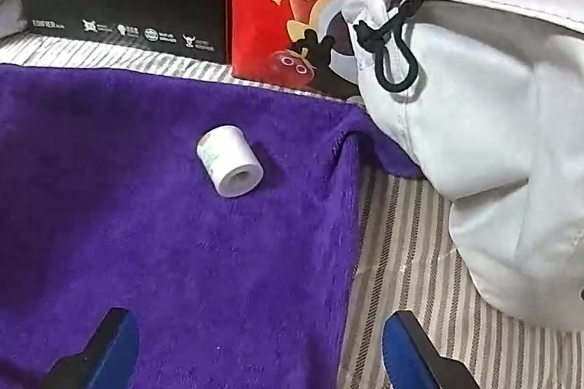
At its longest, the white roll near [235, 172] measures roughly four centimetres.
Relative to the camera, the white roll near [235, 172] sits at a depth of twenty-three centimetres.
To grasp the white roll near [235, 172], the gripper must open about three centimetres.
The white roll near [235, 172] lies at a distance from the purple towel near [94, 206] of about nine centimetres.
